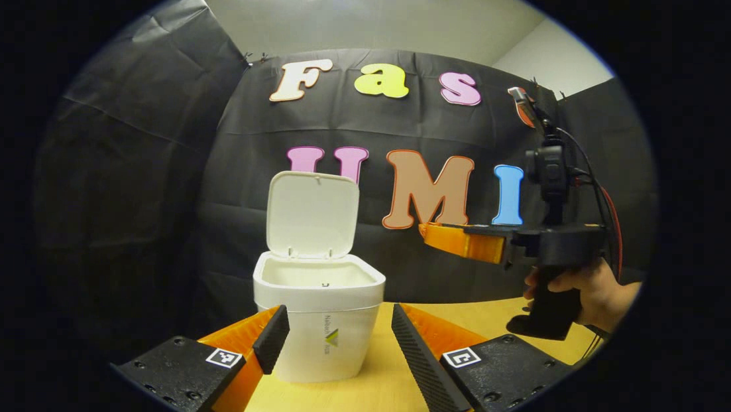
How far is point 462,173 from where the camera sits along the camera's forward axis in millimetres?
680

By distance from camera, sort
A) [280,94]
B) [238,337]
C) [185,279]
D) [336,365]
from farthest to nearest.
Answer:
[280,94]
[185,279]
[336,365]
[238,337]

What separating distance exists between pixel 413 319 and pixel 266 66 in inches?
50.17

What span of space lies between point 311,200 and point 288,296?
22.5cm

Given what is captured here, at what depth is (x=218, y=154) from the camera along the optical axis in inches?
28.88

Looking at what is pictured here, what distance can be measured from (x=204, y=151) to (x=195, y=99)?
27.7 cm

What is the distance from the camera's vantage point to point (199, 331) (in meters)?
0.566

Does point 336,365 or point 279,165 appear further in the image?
point 279,165

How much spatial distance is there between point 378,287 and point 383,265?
44.8 cm

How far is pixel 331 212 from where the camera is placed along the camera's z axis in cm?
42.0

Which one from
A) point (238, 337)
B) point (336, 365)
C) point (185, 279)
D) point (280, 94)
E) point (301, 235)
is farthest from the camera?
point (280, 94)

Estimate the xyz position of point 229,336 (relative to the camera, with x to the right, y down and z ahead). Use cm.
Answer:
(-7.2, 8.2, 7.6)

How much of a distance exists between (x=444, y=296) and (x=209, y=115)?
1.292 meters

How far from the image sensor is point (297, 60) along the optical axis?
784 millimetres

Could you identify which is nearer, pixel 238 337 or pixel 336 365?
pixel 238 337

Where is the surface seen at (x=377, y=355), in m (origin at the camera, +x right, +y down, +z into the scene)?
(0.041, 0.404, 0.382)

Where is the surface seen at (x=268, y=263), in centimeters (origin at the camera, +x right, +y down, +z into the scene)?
(-18.0, 12.4, 35.0)

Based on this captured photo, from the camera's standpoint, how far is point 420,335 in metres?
0.094

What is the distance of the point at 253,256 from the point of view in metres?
0.730

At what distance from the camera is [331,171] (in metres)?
0.718

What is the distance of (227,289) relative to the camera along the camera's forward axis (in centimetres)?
70.6

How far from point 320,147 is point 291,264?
1.650 feet

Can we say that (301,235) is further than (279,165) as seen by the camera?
No
